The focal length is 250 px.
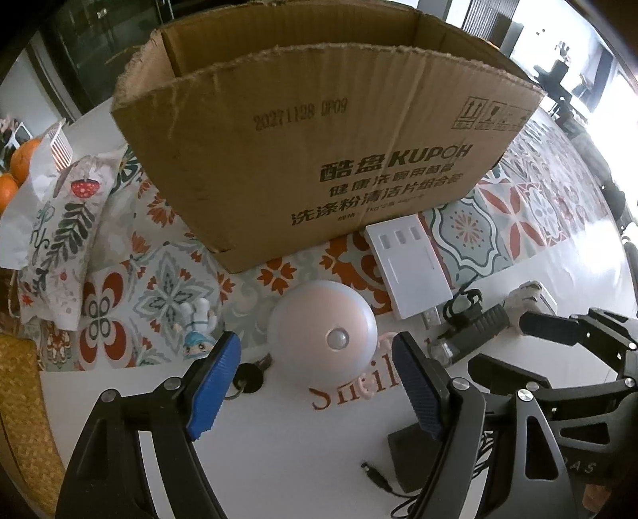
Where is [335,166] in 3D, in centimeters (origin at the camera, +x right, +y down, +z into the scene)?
(0.9, -4.7, 10.3)

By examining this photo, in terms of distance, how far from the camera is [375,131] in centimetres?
8.8

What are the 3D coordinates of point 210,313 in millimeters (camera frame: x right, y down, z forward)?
(-76, 30, 162)

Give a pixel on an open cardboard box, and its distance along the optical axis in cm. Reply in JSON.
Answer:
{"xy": [319, 132], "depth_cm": 7.9}

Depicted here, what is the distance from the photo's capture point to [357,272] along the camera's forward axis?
7.34 inches

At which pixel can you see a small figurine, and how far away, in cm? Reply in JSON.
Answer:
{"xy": [197, 323], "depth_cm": 15.2}

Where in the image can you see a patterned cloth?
[60,240]

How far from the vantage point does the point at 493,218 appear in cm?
21.1

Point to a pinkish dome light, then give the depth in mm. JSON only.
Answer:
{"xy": [323, 333], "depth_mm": 138}

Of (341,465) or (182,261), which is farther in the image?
(182,261)

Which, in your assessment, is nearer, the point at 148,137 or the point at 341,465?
the point at 148,137

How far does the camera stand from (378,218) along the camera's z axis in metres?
0.178

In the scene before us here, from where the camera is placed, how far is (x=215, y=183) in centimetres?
8.4

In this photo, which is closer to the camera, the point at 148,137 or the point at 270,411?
the point at 148,137

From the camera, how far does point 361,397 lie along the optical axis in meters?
0.157

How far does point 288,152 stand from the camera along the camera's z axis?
0.084 meters

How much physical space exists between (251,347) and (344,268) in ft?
0.300

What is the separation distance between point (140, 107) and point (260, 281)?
14.9 cm

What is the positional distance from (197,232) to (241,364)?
0.097 m

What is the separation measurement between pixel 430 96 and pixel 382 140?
30 mm

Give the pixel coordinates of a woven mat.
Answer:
(24, 419)

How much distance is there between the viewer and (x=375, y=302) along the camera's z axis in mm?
180

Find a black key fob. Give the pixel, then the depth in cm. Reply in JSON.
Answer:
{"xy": [249, 377], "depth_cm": 15.6}
